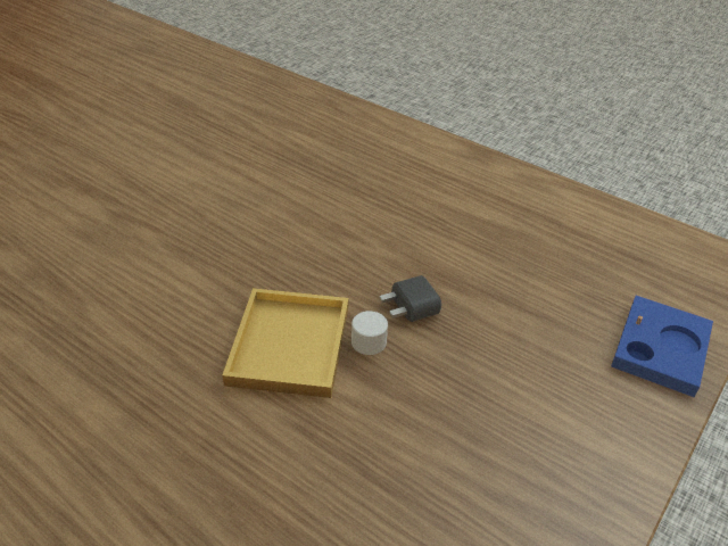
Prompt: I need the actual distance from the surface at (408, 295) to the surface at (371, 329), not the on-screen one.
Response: approximately 5.9 centimetres

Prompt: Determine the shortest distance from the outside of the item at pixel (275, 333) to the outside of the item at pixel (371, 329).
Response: approximately 0.8 centimetres

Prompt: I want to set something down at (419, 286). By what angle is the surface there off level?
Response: approximately 0°

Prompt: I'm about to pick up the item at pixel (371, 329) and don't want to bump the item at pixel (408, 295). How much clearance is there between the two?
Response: approximately 1.5 centimetres

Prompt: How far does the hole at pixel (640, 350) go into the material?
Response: approximately 1.3 centimetres

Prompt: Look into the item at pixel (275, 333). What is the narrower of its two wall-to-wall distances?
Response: approximately 8.2 centimetres

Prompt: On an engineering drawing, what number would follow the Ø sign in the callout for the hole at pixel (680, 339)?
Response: approximately 3.6 centimetres

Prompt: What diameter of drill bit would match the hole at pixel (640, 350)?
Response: approximately 2.4 centimetres

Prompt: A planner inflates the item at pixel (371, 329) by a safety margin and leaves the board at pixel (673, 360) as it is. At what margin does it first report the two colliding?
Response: approximately 20.0 centimetres

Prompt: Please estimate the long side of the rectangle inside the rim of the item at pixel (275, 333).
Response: approximately 10.0 centimetres

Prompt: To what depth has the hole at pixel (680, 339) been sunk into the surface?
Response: approximately 0.7 centimetres

